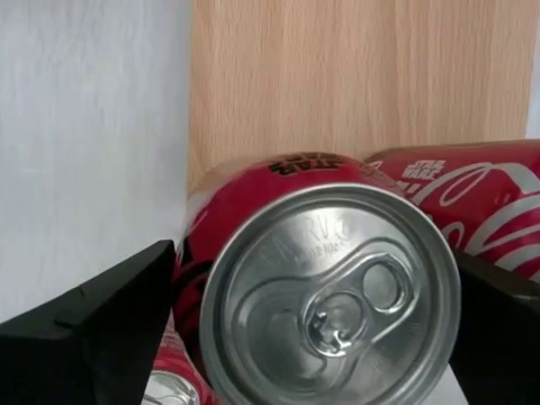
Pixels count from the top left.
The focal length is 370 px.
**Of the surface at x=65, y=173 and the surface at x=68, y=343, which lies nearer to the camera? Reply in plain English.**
For the surface at x=65, y=173 versus the surface at x=68, y=343, closer to the camera is the surface at x=68, y=343.

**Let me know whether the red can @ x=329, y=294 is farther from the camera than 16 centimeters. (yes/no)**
no

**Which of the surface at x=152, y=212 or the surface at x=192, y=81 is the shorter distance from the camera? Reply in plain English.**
For the surface at x=152, y=212 versus the surface at x=192, y=81, closer to the camera is the surface at x=192, y=81.

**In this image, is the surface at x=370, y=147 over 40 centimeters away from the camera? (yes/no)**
no

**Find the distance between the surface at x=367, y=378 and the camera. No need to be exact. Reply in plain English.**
The surface at x=367, y=378 sits 8 centimeters from the camera.

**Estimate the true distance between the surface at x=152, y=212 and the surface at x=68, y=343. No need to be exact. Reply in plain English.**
The vector from the surface at x=152, y=212 to the surface at x=68, y=343 has a length of 27 centimeters.

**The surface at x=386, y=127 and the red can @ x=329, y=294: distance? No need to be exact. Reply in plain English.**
The 3D distance between the surface at x=386, y=127 and the red can @ x=329, y=294 comes to 14 centimeters.

